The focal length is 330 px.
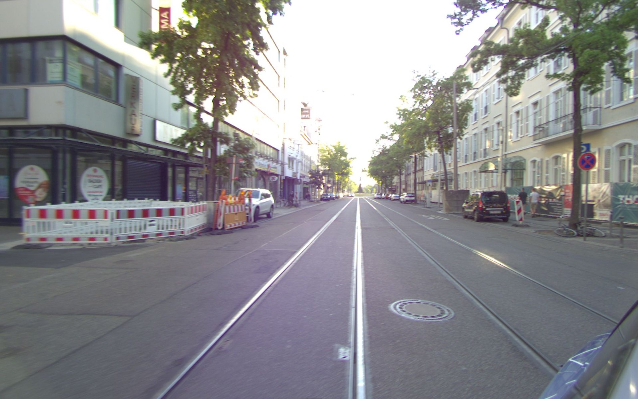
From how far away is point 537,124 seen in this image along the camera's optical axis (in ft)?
72.8

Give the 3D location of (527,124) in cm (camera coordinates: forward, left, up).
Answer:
(2476, -1599, 515)

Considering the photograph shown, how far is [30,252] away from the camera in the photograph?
8237 millimetres

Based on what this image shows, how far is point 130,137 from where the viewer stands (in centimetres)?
1499

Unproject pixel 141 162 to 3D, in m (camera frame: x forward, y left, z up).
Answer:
(16.57, 8.73, 1.59)

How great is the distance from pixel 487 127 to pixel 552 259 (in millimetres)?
29511

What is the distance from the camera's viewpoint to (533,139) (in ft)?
73.2

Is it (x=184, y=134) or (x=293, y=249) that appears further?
(x=184, y=134)

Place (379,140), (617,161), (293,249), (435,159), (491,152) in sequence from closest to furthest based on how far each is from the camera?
(293,249)
(617,161)
(491,152)
(435,159)
(379,140)

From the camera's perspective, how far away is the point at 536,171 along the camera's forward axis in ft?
79.0

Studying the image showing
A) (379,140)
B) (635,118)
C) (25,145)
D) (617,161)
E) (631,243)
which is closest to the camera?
(631,243)

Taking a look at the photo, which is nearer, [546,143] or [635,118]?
[635,118]

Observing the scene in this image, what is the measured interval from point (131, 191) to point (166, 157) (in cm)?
229

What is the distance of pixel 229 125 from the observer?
27144 mm

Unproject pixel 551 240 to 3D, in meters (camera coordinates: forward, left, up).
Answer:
(10.92, -7.85, -1.41)

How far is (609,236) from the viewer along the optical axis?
451 inches

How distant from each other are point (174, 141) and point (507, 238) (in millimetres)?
13435

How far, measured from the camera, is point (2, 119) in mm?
11981

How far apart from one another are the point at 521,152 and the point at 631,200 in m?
12.0

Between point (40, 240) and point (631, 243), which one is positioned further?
point (631, 243)

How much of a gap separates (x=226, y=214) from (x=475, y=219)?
15.0 m

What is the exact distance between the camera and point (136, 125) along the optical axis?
1491 cm

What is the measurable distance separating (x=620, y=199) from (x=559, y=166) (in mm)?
6795
